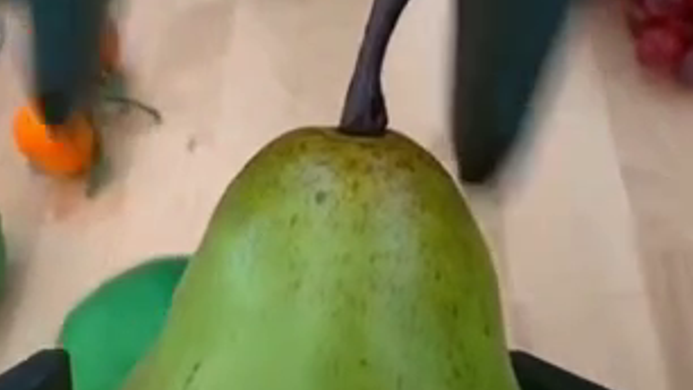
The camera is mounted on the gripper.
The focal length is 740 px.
Is it more than 90 centimeters from the camera to the spot at [599, 51]? (Y/N)
=> N
Please identify which of the spot at [503, 32] and the spot at [10, 66] is nearest the camera.
=> The spot at [503, 32]
Along the viewing direction, how far away is the spot at [465, 89]?
=> Around 9.7 centimeters
the depth at the spot at [275, 370]?
=> Around 7.4 centimeters
Checking: how far is the spot at [503, 32] from the spot at [12, 234]?
=> Around 35.7 centimeters
What is the true 3D distance from the spot at [599, 51] to the spot at [234, 363]?
=> Around 33.8 centimeters
Can you estimate how far the spot at [275, 370] is from the spot at [465, 89]?
=> Around 4.4 centimeters
